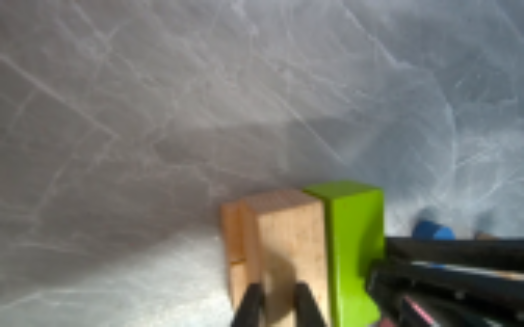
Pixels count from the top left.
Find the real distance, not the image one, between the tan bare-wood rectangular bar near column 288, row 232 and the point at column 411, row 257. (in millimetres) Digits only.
66
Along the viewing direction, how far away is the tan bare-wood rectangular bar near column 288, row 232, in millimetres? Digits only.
94
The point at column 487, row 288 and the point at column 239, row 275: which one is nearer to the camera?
point at column 487, row 288
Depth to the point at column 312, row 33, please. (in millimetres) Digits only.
140
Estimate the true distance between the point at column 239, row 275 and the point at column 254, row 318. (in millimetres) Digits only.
45
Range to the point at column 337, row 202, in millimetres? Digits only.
102
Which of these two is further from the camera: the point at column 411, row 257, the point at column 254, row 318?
point at column 411, row 257
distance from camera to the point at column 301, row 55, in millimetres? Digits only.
138
